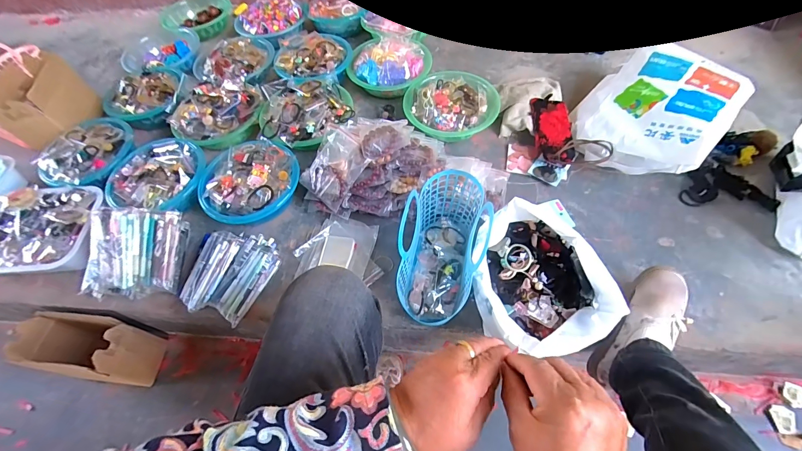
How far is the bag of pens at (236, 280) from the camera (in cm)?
72.3
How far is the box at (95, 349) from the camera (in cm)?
79.5
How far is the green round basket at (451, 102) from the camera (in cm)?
92.2
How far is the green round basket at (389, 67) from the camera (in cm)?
99.6
